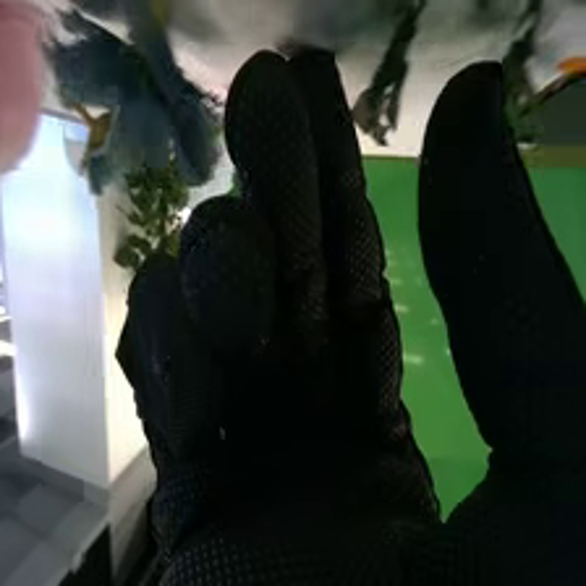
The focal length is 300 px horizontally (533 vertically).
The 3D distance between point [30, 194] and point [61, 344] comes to 0.8 m.
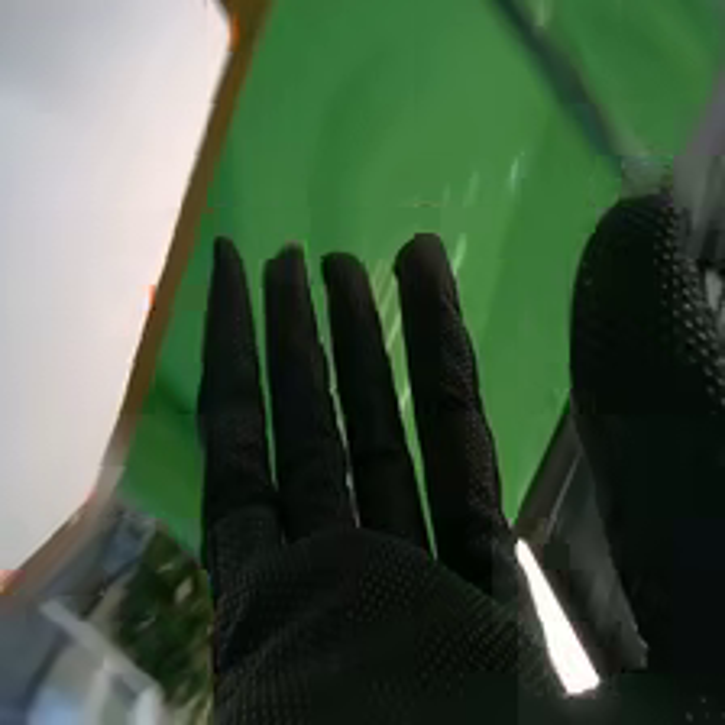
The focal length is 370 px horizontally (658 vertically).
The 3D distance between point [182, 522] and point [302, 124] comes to 0.9 m.
